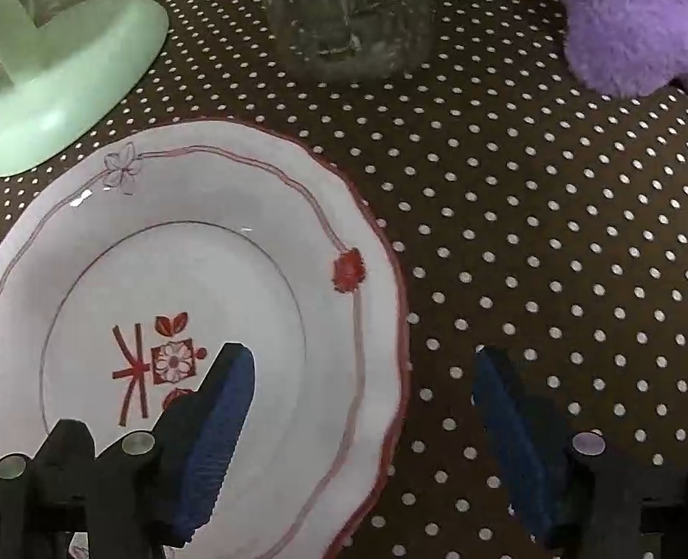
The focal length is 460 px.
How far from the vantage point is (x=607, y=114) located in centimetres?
17.1

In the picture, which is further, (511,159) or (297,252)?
(511,159)

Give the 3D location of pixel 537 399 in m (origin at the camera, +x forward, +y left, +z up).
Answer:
(0.088, -0.041, -0.026)

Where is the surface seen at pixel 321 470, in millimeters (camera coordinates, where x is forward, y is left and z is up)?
(109, 6, -49)

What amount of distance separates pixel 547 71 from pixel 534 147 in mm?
52

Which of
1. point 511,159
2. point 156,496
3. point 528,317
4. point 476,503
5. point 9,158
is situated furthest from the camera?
point 9,158

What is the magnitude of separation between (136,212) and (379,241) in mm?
104

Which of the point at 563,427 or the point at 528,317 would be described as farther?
the point at 528,317

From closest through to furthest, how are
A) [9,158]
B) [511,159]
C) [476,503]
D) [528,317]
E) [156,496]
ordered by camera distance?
[156,496]
[476,503]
[528,317]
[511,159]
[9,158]

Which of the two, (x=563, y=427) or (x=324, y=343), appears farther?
(x=324, y=343)

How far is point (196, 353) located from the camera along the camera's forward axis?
15.1 cm

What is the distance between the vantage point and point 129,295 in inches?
6.48

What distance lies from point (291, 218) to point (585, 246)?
0.106m

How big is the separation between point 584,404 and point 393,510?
6.9 centimetres

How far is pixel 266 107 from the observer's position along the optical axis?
0.670ft

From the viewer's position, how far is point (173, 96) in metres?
0.222

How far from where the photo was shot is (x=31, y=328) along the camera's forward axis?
0.157 metres

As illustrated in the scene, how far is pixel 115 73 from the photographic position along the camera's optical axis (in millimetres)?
227

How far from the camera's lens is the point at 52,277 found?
0.538ft

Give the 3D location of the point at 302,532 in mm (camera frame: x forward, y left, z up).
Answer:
(100, 11, -63)

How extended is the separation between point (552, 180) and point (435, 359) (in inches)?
3.35

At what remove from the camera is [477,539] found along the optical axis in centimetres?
11.7

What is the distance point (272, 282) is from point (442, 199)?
0.232ft
